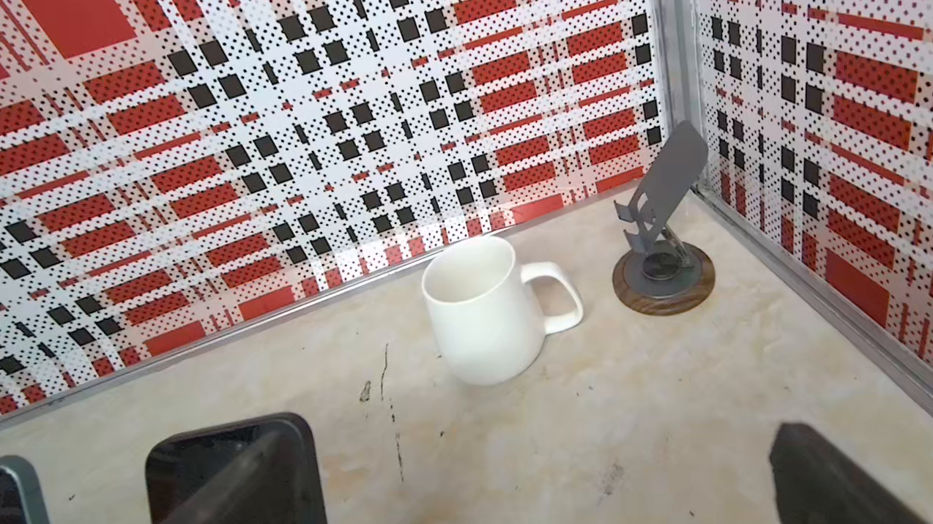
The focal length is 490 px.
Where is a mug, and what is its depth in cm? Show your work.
Pixel: (484, 310)
Opposite edges: (445, 248), (537, 355)
Apparent size = sqrt((537 - 445)^2 + (355 - 248)^2) = 141 px
True size ≈ 11.6 cm
Distance = focal length * true size / apparent size = 490 * 11.6 / 141 = 40.3 cm
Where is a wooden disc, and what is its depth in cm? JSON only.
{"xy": [674, 304], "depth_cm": 42.8}
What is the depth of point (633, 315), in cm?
43.8
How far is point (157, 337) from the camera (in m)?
0.606
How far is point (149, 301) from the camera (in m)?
0.586
